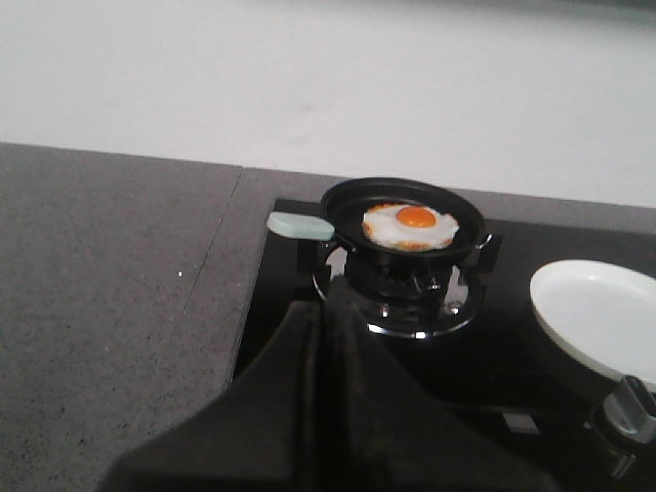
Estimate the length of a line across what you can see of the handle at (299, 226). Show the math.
Physical size ≈ 6.0 cm
Edges: (266, 222), (334, 231)
Apparent size = sqrt((334 - 266)^2 + (231 - 222)^2) = 69 px
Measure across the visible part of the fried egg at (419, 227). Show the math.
Physical size ≈ 10.0 cm
Edges: (363, 227), (458, 227)
Apparent size = 458 - 363 = 95 px
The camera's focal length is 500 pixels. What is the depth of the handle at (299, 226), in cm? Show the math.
Distance = focal length * physical size / apparent size = 500 * 6.0 / 69 = 43.5 cm
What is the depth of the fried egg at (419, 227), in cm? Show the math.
Distance = focal length * physical size / apparent size = 500 * 10.0 / 95 = 52.6 cm
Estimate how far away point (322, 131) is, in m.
0.743
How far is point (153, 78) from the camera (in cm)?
70.8
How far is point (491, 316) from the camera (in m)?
0.509
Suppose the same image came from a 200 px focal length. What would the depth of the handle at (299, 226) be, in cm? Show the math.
Distance = focal length * physical size / apparent size = 200 * 6.0 / 69 = 17.4 cm
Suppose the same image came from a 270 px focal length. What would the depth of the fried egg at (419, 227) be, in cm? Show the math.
Distance = focal length * physical size / apparent size = 270 * 10.0 / 95 = 28.4 cm
